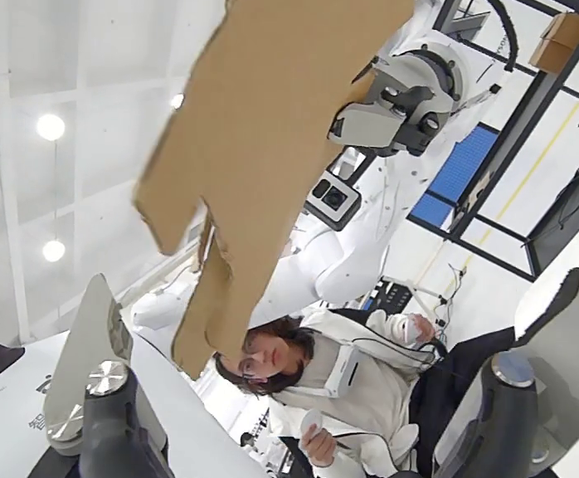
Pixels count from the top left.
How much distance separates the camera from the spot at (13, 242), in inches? Roughly 141.0 in from the viewpoint.
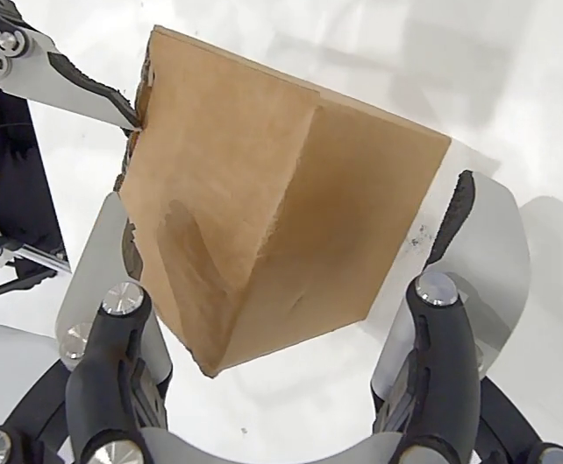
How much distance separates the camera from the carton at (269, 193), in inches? Roughly 3.8 in from the viewpoint.
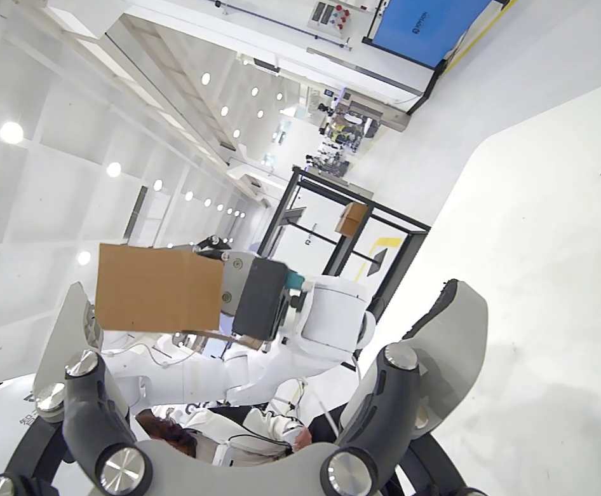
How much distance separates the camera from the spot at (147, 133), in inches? Roughly 165.0 in from the viewpoint.
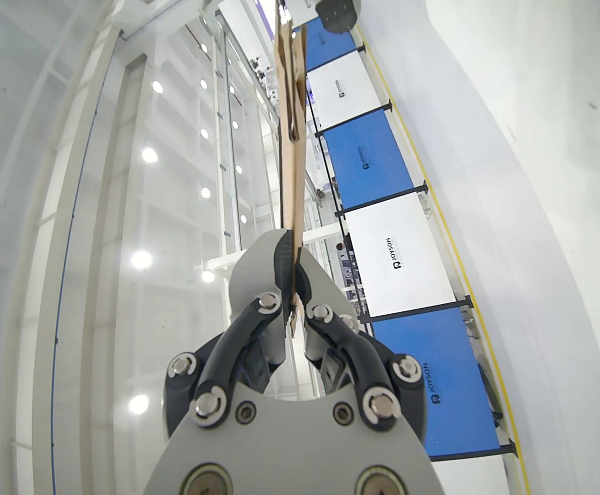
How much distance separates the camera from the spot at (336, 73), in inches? Roughly 152.5 in from the viewpoint.
